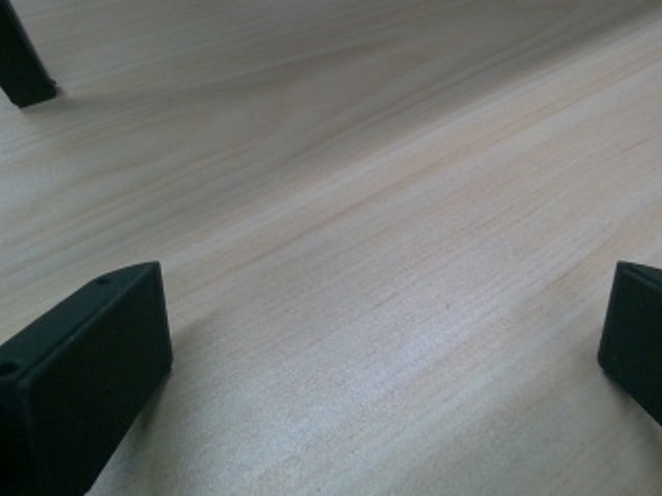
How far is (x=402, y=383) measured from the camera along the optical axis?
131 mm

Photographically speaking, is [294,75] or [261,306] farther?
[294,75]

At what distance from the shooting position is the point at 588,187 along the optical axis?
17.9 centimetres

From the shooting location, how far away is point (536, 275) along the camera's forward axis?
6.01 inches

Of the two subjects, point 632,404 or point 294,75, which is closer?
point 632,404

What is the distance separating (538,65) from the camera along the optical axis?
23.8 centimetres

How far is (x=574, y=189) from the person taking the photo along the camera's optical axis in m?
0.18

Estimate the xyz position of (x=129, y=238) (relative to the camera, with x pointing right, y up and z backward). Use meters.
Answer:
(-0.076, 0.004, -0.169)

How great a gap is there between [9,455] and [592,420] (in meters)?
0.13

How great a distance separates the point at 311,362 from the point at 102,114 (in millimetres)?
168

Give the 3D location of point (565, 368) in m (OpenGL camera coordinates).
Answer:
(0.070, -0.036, -0.132)

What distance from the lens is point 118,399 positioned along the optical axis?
8.4 cm

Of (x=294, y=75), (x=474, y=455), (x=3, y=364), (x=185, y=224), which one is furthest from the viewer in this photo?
(x=294, y=75)

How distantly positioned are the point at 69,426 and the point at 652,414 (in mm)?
107

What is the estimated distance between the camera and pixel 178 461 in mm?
119

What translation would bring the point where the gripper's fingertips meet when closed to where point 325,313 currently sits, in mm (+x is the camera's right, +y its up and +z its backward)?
(-14, -15, -34)

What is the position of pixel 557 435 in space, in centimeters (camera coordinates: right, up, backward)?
(6.2, -5.1, -12.1)

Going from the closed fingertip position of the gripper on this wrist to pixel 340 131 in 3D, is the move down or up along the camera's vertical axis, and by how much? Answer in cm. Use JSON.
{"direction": "up", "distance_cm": 6.0}

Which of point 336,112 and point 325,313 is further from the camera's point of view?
point 336,112

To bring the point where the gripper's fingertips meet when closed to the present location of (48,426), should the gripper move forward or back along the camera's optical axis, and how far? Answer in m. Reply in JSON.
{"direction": "back", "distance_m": 0.047}

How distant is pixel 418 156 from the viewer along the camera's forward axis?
19.3 centimetres

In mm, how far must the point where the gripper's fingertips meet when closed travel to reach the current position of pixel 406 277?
44

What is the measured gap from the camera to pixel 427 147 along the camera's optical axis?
0.643ft

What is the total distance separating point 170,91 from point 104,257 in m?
0.11

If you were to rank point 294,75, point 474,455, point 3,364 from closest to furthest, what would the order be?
point 3,364, point 474,455, point 294,75

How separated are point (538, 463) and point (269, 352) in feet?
0.26

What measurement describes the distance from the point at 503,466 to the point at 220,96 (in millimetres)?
201
